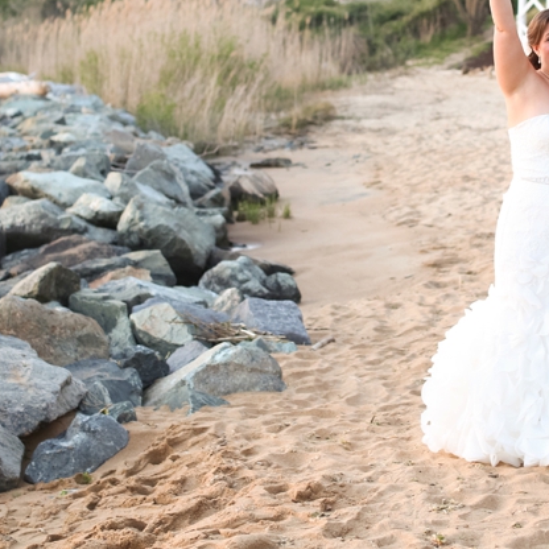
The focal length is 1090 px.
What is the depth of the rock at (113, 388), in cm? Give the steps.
Opposite edges: (73, 375), (139, 375)
Physical size ≈ 34.2 cm
Size in pixels = 139 − 73 = 66 px
Depth = focal length × physical size ÷ size in pixels = 1090 × 34.2 ÷ 66 = 564.8 cm
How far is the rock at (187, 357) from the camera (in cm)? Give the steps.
Opposite edges: (170, 371), (208, 346)
Physical size ≈ 26.1 cm
Size in pixels = √((208 − 170)² + (371 − 346)²) = 45 px
Depth = focal length × physical size ÷ size in pixels = 1090 × 26.1 ÷ 45 = 632.2 cm
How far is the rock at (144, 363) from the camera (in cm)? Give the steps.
Opposite edges: (112, 355), (169, 370)
Physical size ≈ 33.0 cm
Size in pixels = √((169 − 112)² + (370 − 355)²) = 59 px
Depth = focal length × physical size ÷ size in pixels = 1090 × 33.0 ÷ 59 = 609.7 cm
